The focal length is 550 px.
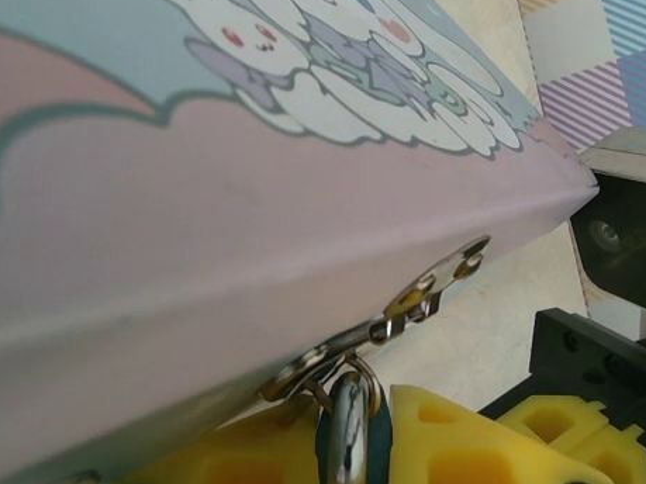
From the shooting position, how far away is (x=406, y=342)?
282 mm

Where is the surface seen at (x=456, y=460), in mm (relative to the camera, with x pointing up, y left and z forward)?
(-28, -17, 71)

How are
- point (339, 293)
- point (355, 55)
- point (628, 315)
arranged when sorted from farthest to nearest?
point (628, 315) > point (355, 55) > point (339, 293)

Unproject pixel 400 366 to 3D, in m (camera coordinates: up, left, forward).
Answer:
(-0.061, -0.038, 0.273)

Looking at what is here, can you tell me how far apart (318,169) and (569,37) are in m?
0.675

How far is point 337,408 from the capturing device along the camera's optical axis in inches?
2.86

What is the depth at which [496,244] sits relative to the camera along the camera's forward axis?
0.095 m

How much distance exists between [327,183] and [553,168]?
0.068 meters

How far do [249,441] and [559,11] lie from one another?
693mm

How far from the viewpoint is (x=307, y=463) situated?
0.069m

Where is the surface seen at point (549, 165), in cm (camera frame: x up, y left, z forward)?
(1.6, -4.6, 10.9)

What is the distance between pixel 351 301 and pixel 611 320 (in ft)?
2.111

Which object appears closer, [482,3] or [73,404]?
[73,404]

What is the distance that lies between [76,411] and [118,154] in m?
0.022

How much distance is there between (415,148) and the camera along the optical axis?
0.256 feet

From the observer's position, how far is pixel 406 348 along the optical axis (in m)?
0.280

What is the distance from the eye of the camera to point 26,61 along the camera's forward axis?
0.141 ft

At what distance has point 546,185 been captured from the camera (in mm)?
101

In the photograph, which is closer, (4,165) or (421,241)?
(4,165)

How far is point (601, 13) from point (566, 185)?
61.4 cm

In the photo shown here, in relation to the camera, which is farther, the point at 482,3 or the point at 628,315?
the point at 628,315

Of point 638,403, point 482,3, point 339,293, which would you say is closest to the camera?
point 339,293

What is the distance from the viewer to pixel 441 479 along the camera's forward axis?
72 mm
